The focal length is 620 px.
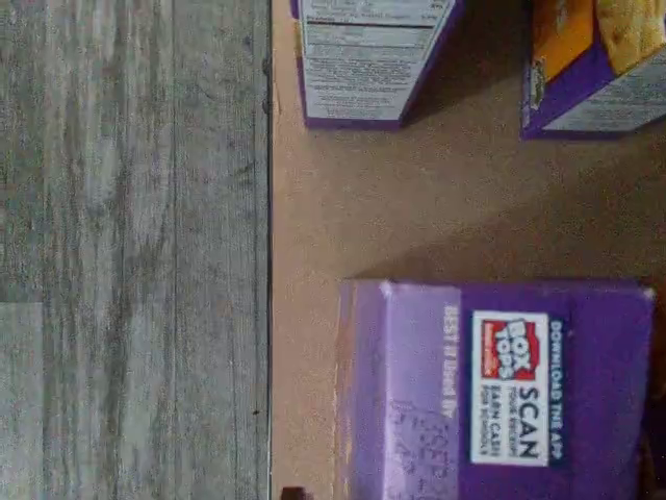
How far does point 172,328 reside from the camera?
1.223 ft

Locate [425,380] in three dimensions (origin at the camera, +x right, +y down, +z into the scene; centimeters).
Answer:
(1.4, 2.0, 10.3)

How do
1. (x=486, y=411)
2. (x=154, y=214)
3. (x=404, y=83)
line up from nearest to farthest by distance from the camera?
1. (x=486, y=411)
2. (x=404, y=83)
3. (x=154, y=214)

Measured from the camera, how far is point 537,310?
10.4 cm

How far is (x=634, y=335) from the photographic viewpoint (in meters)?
0.105

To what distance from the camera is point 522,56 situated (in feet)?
1.006

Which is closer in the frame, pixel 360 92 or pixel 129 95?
pixel 360 92

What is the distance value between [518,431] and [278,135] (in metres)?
0.233

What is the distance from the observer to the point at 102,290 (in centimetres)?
37.1

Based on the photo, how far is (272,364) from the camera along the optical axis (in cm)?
30.7

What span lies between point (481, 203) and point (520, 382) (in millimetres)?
216

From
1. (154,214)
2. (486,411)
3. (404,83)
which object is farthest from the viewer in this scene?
(154,214)

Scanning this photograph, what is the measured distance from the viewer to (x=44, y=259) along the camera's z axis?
37.0 centimetres

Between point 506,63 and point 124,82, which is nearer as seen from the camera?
point 506,63

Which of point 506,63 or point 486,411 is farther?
point 506,63

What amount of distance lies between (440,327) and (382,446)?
0.072 feet

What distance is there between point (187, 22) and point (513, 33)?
0.191 meters

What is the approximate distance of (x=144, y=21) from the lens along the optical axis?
37.6cm

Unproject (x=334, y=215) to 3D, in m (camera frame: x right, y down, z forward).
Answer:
(-0.004, -0.023, 0.308)

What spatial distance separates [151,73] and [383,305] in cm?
31.9

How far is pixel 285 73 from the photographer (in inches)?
12.22

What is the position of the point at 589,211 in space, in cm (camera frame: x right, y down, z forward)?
(12.2, -2.4, 31.0)

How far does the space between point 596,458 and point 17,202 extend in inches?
14.15
